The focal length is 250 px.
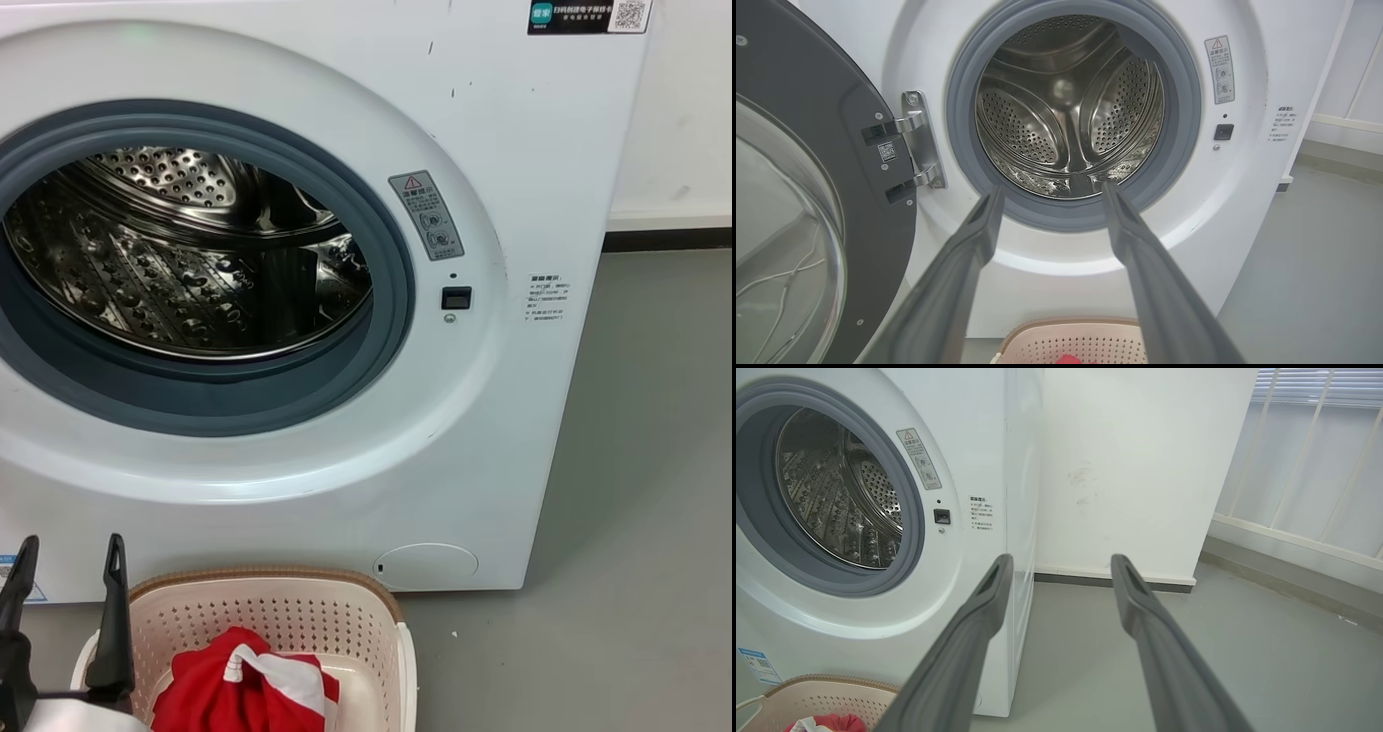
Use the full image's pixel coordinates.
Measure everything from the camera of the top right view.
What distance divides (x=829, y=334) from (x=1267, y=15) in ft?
1.729

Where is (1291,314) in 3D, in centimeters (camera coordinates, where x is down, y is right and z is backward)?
(34.9, 58.5, -58.7)

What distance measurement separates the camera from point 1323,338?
1.723 feet

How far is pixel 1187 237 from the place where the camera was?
0.401 metres

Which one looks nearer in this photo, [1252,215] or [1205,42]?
[1205,42]

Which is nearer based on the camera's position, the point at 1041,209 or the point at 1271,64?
the point at 1271,64

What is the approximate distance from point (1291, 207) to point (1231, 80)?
102.5cm

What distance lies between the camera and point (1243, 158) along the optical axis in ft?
1.127

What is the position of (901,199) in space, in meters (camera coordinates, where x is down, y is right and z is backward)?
(0.031, -0.197, -0.311)

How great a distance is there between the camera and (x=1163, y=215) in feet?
1.331

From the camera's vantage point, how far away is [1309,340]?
1.726ft

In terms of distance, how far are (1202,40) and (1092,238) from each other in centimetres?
32.6

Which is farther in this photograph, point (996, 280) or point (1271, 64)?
point (996, 280)

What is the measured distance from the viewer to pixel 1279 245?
2.610 feet

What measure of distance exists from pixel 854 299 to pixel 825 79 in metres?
0.239

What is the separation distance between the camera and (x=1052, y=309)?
0.489 m

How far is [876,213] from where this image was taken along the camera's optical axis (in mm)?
286
